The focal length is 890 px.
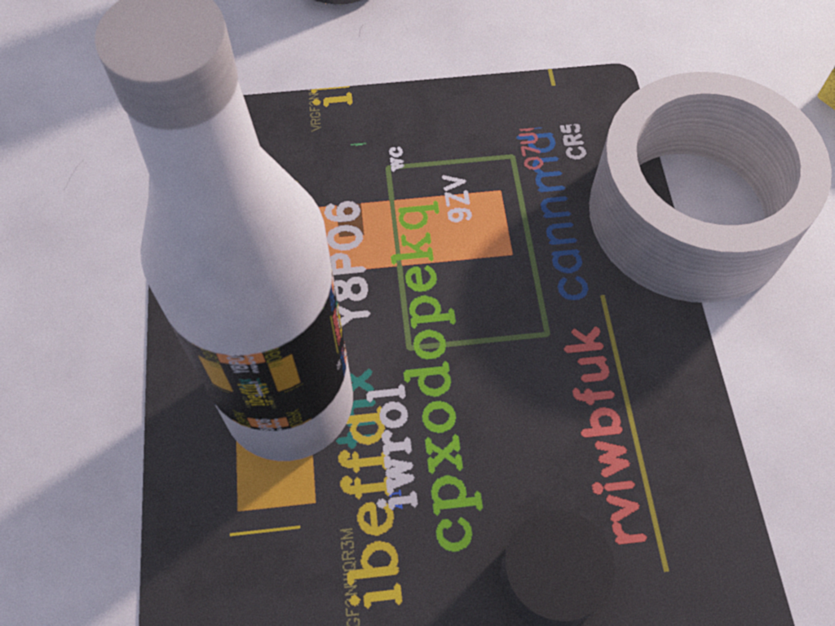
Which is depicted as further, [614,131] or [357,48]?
[357,48]

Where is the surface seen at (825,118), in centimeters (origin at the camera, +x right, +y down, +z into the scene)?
(22.3, -10.6, 48.9)

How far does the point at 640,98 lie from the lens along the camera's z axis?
0.433m

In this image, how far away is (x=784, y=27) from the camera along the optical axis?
0.520 meters

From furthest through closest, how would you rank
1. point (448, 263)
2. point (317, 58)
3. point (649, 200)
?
point (317, 58), point (448, 263), point (649, 200)

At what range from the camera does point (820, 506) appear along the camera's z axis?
392mm

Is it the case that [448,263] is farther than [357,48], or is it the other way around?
[357,48]

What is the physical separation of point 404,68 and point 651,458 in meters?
0.255

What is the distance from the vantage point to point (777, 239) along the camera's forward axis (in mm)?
397

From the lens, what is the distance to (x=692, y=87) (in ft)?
1.431

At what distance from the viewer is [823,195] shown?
1.337 ft

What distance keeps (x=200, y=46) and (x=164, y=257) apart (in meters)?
0.079

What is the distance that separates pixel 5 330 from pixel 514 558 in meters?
0.264

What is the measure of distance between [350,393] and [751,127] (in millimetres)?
237

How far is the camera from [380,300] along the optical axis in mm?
437

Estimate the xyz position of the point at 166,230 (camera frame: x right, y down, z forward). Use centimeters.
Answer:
(-7.2, -2.4, 25.7)

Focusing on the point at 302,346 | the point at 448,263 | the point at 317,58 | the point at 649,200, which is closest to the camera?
the point at 302,346

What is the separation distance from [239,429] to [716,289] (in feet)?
0.755

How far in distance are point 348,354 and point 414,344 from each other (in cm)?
3.2

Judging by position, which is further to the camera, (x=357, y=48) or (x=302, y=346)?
(x=357, y=48)

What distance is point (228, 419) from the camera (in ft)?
1.215

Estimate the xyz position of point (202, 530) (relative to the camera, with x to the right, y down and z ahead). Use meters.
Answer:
(-0.093, 0.094, 0.386)

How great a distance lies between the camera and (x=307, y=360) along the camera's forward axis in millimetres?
321
